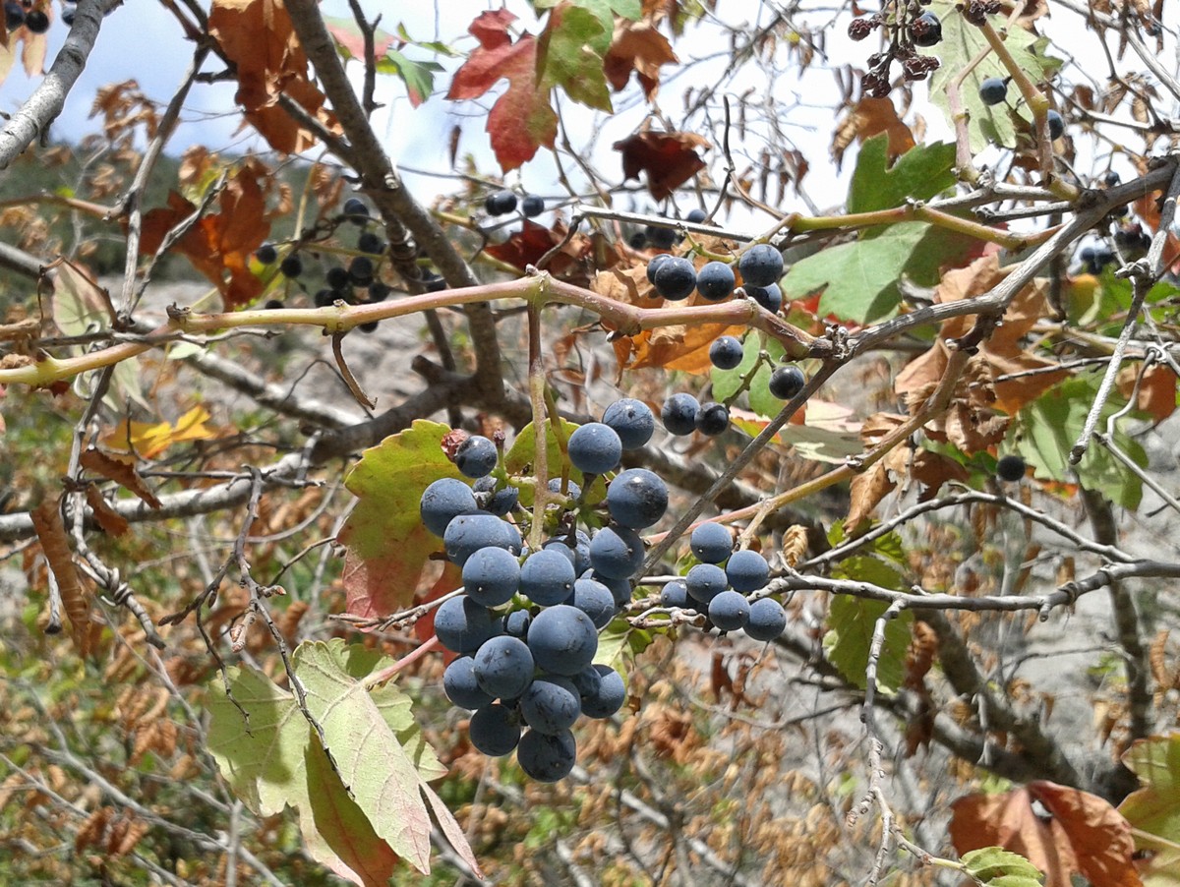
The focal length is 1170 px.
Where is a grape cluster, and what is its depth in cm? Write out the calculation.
Position in the image: (539, 593)
Edge pixels: (507, 752), (614, 402)
Size in the image = √((614 − 507)² + (752 − 402)²) = 366 px
Physical size ≈ 6.2 cm
Distance = focal length × physical size / size in the image = 1170 × 6.2 / 366 = 19.8 cm
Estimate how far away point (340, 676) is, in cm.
23.5
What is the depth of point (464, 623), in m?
0.200
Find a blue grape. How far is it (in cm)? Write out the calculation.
Position in the image: (478, 536)
Edge pixels: (442, 540), (519, 531)
Size in the image = √((519 − 442)² + (540 − 531)²) = 78 px
Physical size ≈ 1.3 cm
Distance = focal length × physical size / size in the image = 1170 × 1.3 / 78 = 19.5 cm
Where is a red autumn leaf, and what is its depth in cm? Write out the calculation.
Position in the image: (520, 96)
Edge pixels: (484, 13), (527, 160)
Size in the image = √((527 − 484)² + (160 − 13)²) = 153 px
Physical size ≈ 4.3 cm
Distance = focal length × physical size / size in the image = 1170 × 4.3 / 153 = 32.9 cm
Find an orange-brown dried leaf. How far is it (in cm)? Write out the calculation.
Position in the image: (662, 159)
Edge pixels: (623, 158), (703, 160)
Size in the image = √((703 − 623)² + (160 − 158)²) = 80 px
Physical size ≈ 2.7 cm
Distance = focal length × physical size / size in the image = 1170 × 2.7 / 80 = 39.5 cm
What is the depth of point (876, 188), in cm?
29.1
